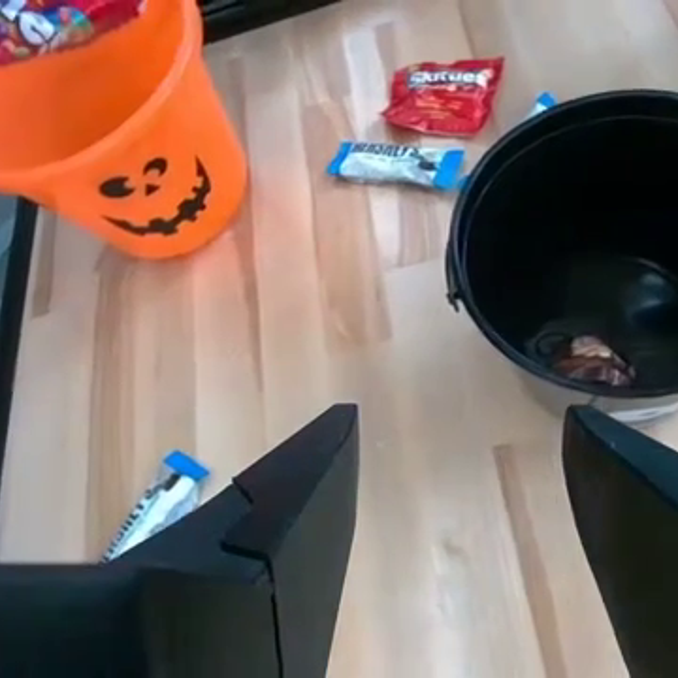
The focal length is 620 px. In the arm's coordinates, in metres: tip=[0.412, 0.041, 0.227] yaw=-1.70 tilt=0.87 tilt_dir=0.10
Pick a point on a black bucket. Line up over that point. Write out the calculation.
Black bucket: pixel (637, 223)
Where the gripper would land: (557, 580)
Offset right in the picture ≈ 0.064 m
Offset up in the picture ≈ 0.181 m
Picture right, in the arm's axes = (cos(yaw), sin(yaw)) = (cos(-1.70), sin(-1.70)) = (-0.129, -0.992)
Picture up, in the arm's axes = (-sin(yaw), cos(yaw)) = (0.992, -0.129)
Move = offset right × picture right + offset up × picture up = 0.064 × (-0.129, -0.992) + 0.181 × (0.992, -0.129) = (0.171, -0.087) m
Goal = tip + move = (0.412, 0.041) + (0.171, -0.087) = (0.583, -0.046) m
Distance to move = √(0.171² + (-0.087)²) = 0.192 m
Lined up before the move (within 0.02 m)? 0.192 ≥ 0.02, so no
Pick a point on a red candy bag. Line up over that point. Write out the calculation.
Red candy bag: pixel (445, 93)
Where the gripper would land: (557, 580)
Offset right in the picture ≈ -0.045 m
Offset up in the picture ≈ 0.327 m
Picture right, in the arm's axes = (cos(yaw), sin(yaw)) = (cos(-1.70), sin(-1.70)) = (-0.129, -0.992)
Picture up, in the arm's axes = (-sin(yaw), cos(yaw)) = (0.992, -0.129)
Move = offset right × picture right + offset up × picture up = -0.045 × (-0.129, -0.992) + 0.327 × (0.992, -0.129) = (0.330, 0.002) m
Goal = tip + move = (0.412, 0.041) + (0.330, 0.002) = (0.742, 0.043) m
Distance to move = √(0.330² + 0.002²) = 0.330 m
Lined up before the move (within 0.02 m)? 0.330 ≥ 0.02, so no
